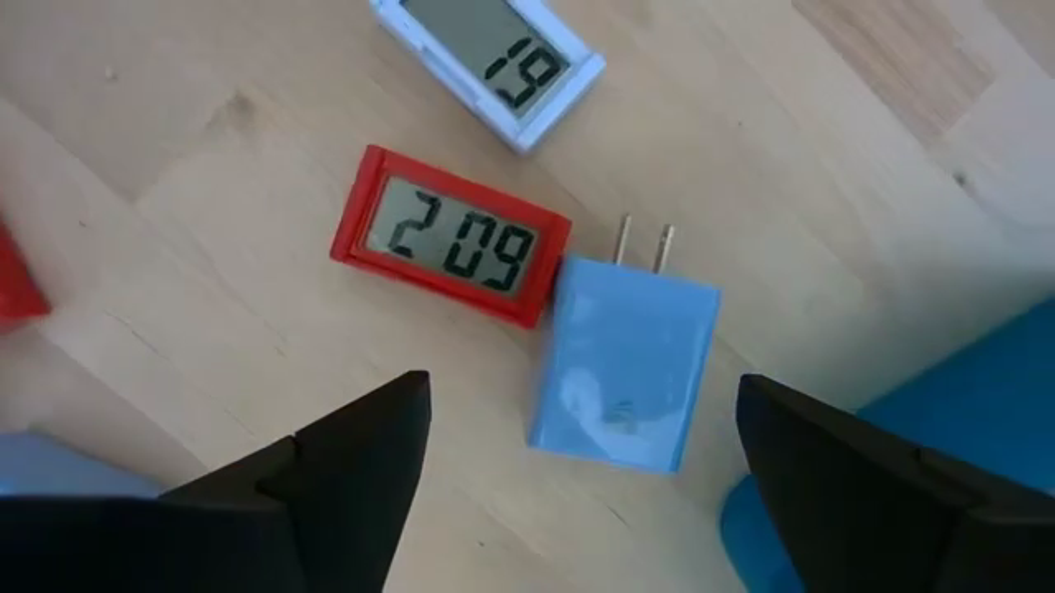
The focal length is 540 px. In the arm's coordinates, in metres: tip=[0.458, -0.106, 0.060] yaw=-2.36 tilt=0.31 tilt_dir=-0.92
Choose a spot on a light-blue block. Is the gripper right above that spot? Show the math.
Light-blue block: pixel (635, 318)
Where the gripper would land: (565, 369)
Offset right in the picture ~ 0.020 m
Offset up in the picture ~ 0.013 m
Picture right, in the arm's axes = (cos(yaw), sin(yaw)) = (cos(-2.36), sin(-2.36)) = (-0.710, -0.704)
Picture up, in the arm's axes = (-sin(yaw), cos(yaw)) = (0.704, -0.710)
Move = offset right * picture right + offset up * picture up = 0.020 * (-0.710, -0.704) + 0.013 * (0.704, -0.710) = (-0.005, -0.023) m
Target = tip + move = (0.458, -0.106) + (-0.005, -0.023) = (0.453, -0.129) m
Distance to move = sqrt((-0.005)**2 + (-0.023)**2) = 0.024 m
Lined up (within 0.02 m)? 0.024 >= 0.02, so no
